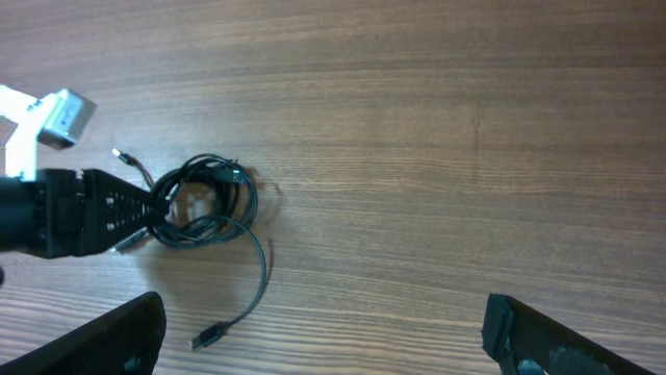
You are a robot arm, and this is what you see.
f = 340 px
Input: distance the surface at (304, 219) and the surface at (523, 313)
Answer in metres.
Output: Best guess: 0.279 meters.
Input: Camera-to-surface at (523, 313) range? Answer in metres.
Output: The camera is 0.080 meters from the surface at (523, 313).
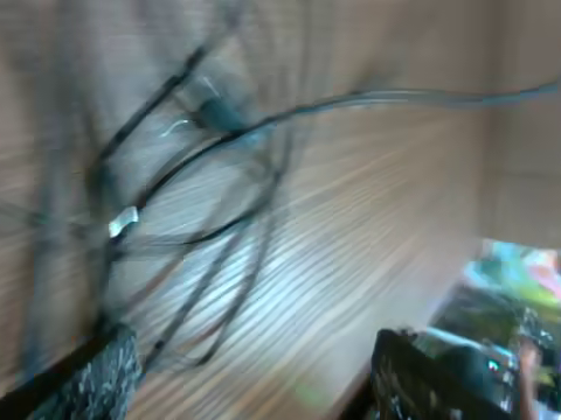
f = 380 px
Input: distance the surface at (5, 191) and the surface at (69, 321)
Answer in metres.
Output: Best guess: 0.054 meters.
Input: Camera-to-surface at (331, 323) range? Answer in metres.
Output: The camera is 0.307 meters from the surface at (331, 323).
